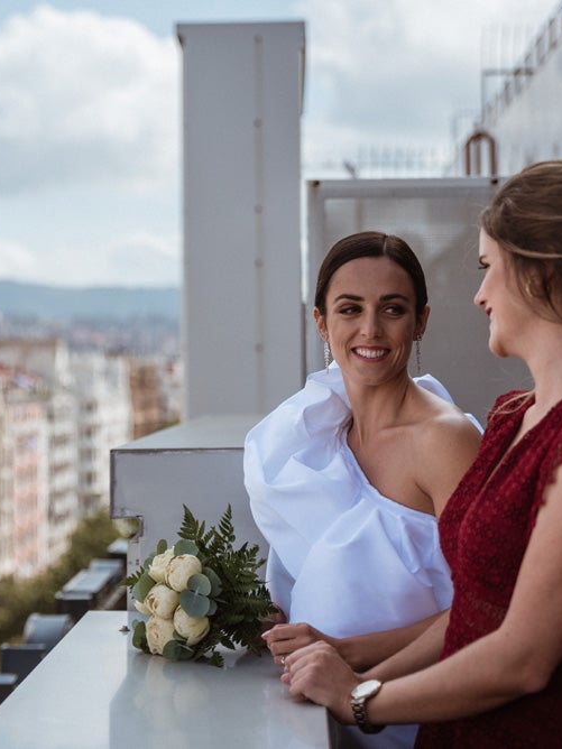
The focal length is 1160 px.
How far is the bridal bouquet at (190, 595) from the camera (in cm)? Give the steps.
Edges: (185, 506), (185, 661)
Real size ≈ 29.2 cm
Apparent size = 661 − 506 = 155 px
Depth = focal length × real size / apparent size = 1160 × 29.2 / 155 = 218.5 cm
